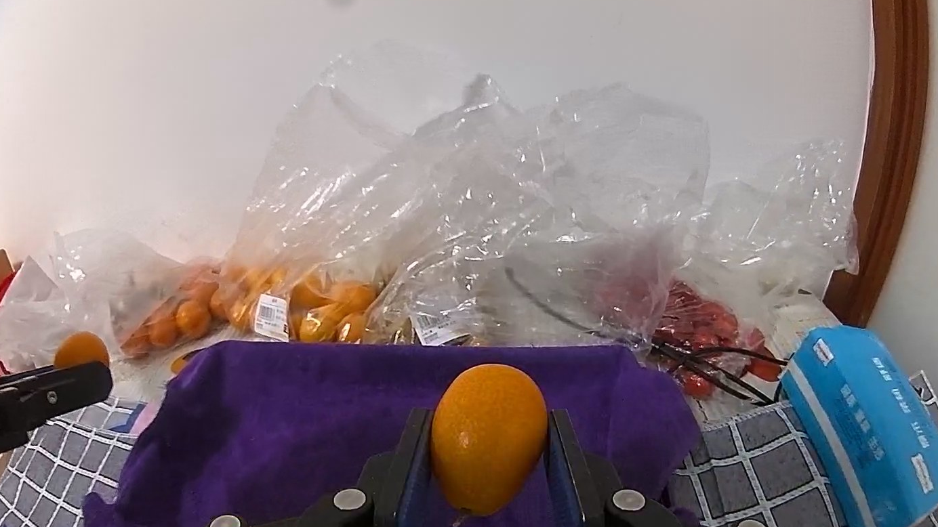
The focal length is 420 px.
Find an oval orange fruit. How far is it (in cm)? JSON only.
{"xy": [490, 421], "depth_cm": 10.2}
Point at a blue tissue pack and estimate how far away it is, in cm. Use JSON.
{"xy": [833, 391], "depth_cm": 19.7}
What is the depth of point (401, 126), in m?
0.346
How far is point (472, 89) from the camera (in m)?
0.327
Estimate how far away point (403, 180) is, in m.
0.320
